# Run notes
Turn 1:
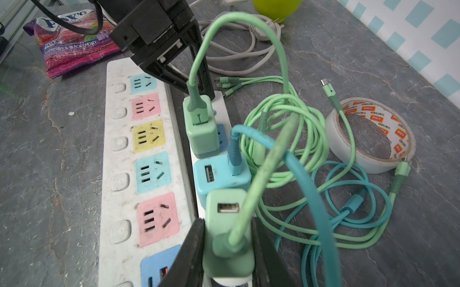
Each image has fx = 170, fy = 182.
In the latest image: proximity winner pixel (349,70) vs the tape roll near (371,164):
tape roll near (371,164)
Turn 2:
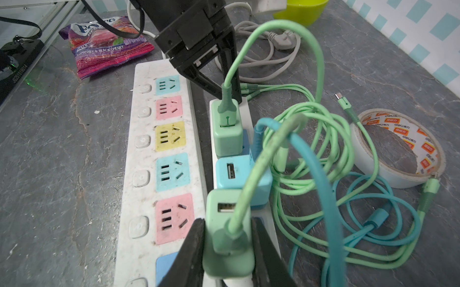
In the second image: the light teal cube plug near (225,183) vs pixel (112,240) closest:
light teal cube plug near (225,183)
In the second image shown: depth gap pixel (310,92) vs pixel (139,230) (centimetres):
12.3
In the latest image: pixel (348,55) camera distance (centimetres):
31.2
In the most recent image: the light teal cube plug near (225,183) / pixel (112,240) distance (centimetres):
14.1
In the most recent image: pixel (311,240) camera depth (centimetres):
16.3
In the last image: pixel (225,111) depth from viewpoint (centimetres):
14.3
